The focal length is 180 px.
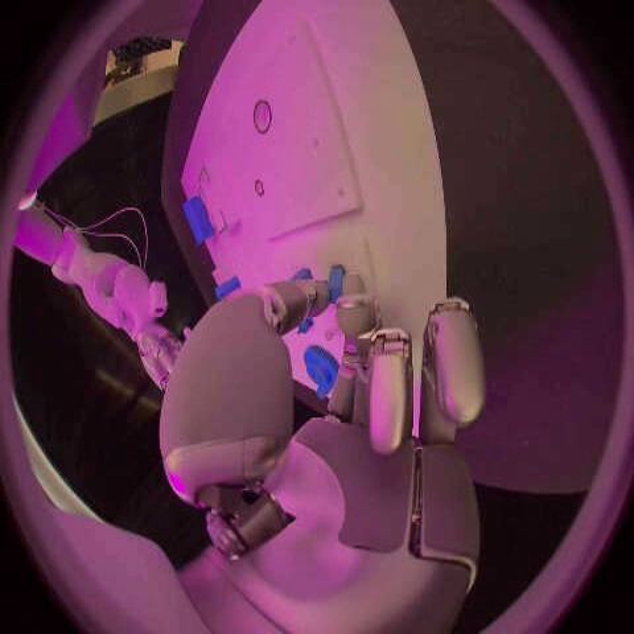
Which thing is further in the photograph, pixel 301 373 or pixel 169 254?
pixel 169 254

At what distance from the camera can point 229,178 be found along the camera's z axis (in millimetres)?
156

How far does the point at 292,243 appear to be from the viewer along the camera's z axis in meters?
0.156

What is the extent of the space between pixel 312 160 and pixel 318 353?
16.9 centimetres

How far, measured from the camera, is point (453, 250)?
0.276ft

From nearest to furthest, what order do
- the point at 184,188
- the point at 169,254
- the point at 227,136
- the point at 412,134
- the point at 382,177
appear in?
the point at 412,134 < the point at 382,177 < the point at 227,136 < the point at 184,188 < the point at 169,254

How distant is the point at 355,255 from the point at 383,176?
0.048 m

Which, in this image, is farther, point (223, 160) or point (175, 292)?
point (175, 292)

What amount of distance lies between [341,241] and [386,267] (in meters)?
0.036

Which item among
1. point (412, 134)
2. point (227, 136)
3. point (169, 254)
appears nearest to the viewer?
point (412, 134)

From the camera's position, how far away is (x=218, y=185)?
0.165 m

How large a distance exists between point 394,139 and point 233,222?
0.179m

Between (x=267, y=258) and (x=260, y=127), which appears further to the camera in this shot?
(x=267, y=258)

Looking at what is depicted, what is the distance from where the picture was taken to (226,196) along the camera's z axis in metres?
0.169

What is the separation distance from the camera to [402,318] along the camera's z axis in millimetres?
128

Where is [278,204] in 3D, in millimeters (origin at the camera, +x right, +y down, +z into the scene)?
(-35, -75, 136)

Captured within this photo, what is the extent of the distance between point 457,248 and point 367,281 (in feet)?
0.210

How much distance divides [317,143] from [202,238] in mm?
228

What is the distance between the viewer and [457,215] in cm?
7.5

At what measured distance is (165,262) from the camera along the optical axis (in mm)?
456

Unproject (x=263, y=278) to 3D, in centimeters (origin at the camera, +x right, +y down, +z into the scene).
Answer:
(-7.0, -3.8, 21.5)

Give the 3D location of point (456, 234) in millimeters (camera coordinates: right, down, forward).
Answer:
(77, -37, 79)

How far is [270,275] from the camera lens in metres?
0.202
